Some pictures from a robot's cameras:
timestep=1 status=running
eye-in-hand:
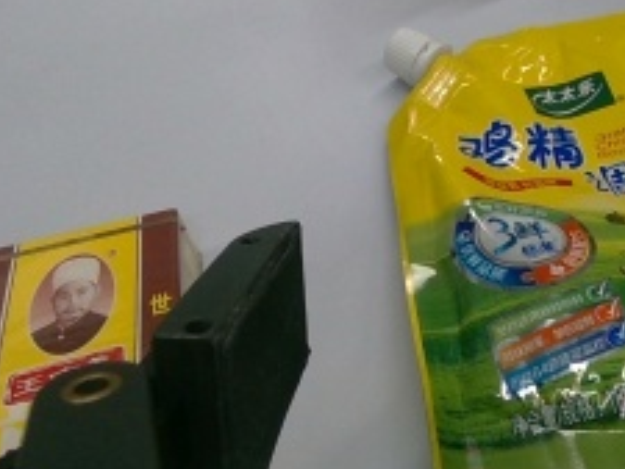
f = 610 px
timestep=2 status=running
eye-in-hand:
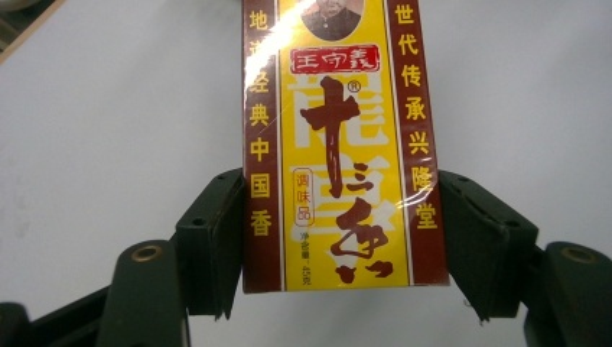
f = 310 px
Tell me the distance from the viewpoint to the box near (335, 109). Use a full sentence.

From where the picture was taken, the box near (335, 109) is about 0.087 metres away.

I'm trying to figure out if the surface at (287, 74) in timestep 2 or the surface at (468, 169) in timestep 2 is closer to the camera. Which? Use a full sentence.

Depth-wise, of the surface at (287, 74) in timestep 2 and the surface at (468, 169) in timestep 2, the nearer is the surface at (287, 74) in timestep 2.

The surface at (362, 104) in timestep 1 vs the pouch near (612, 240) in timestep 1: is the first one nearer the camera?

Nope.

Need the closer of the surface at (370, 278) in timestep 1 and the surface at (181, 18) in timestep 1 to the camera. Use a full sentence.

Depth-wise, of the surface at (370, 278) in timestep 1 and the surface at (181, 18) in timestep 1, the nearer is the surface at (370, 278) in timestep 1.

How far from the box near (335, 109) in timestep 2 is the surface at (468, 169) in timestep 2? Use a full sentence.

Going straight from the surface at (468, 169) in timestep 2 to the box near (335, 109) in timestep 2 covers 0.111 metres.

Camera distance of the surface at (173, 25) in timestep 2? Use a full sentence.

The surface at (173, 25) in timestep 2 sits 0.260 metres from the camera.

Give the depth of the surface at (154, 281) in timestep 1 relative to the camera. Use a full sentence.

The range from the camera to the surface at (154, 281) in timestep 1 is 0.180 metres.

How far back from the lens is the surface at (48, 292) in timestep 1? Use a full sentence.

From where the picture was taken, the surface at (48, 292) in timestep 1 is about 0.183 metres away.

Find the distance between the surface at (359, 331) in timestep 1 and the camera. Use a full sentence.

The camera sees the surface at (359, 331) in timestep 1 at a depth of 0.183 metres.

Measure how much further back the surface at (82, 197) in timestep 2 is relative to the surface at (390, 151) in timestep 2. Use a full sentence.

Depth-wise, the surface at (82, 197) in timestep 2 exceeds the surface at (390, 151) in timestep 2 by 0.143 metres.

